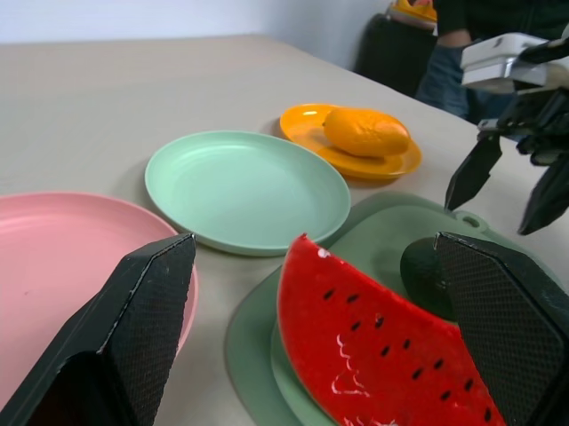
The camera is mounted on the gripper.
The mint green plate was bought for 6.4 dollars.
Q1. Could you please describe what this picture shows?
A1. A gripper's dark jaws are held over a pale table with a toy watermelon slice on a green dish, pink and mint plates, and a yellow-orange toy fruit on an orange plate, with another robot gripper at the right.

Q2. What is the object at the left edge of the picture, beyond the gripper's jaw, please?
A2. A pink plate

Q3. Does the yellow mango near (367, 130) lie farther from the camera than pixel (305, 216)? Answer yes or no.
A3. yes

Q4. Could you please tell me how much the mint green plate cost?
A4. 6.4 dollars

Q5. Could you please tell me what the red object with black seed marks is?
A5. A toy watermelon slice

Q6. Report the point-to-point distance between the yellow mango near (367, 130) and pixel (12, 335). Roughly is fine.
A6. about 38 cm

